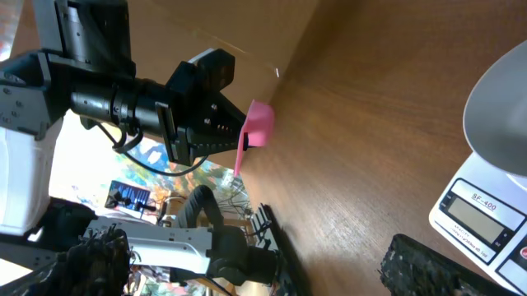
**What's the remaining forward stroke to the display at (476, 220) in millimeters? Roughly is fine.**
134

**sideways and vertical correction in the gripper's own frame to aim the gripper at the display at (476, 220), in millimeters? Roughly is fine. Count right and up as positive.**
[208, -100]

